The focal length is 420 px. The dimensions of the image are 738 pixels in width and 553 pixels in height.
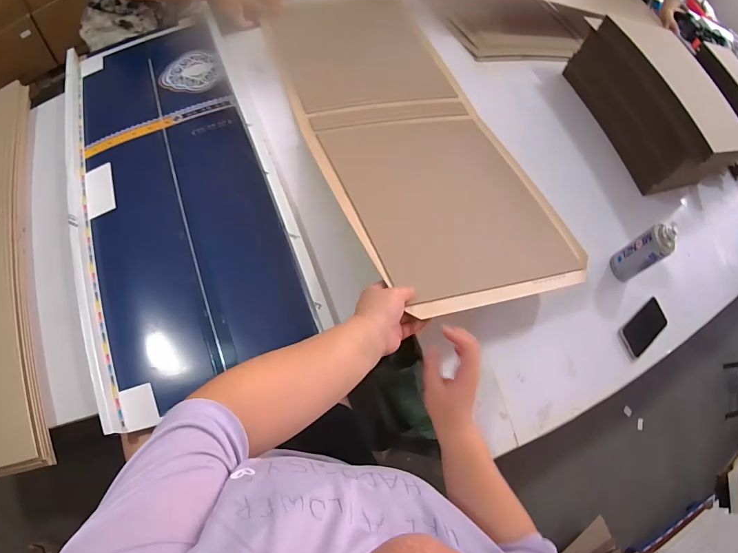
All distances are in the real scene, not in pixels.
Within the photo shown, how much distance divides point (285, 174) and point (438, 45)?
0.573m

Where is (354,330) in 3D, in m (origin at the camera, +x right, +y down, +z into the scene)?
(-0.016, 0.059, 0.460)

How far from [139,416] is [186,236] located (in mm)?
322

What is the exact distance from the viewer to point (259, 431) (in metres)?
0.366

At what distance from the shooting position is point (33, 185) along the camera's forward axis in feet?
2.268

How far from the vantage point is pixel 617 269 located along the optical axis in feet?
2.585

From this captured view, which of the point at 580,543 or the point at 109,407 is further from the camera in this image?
the point at 580,543

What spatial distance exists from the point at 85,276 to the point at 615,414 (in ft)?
5.681

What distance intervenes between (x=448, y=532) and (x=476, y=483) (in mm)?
197

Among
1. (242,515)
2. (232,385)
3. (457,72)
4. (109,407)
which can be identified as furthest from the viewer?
(457,72)

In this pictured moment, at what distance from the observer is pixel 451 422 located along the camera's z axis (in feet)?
1.640

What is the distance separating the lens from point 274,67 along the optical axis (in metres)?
0.877

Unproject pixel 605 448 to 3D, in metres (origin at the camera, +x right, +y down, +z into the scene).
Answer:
(0.974, 0.638, 1.390)

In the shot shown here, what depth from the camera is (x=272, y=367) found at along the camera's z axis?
384mm

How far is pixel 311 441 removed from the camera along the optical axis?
61.3 cm

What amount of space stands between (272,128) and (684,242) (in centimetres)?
105.8

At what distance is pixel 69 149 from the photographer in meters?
0.680

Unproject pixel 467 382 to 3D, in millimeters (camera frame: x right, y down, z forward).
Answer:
(126, 128, 507)

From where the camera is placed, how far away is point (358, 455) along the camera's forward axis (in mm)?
635

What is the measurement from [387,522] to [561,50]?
138.2 centimetres

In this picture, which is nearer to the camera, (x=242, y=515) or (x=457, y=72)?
(x=242, y=515)

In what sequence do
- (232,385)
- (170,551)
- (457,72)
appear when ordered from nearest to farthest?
(170,551), (232,385), (457,72)

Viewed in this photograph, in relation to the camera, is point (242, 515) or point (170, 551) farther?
point (242, 515)
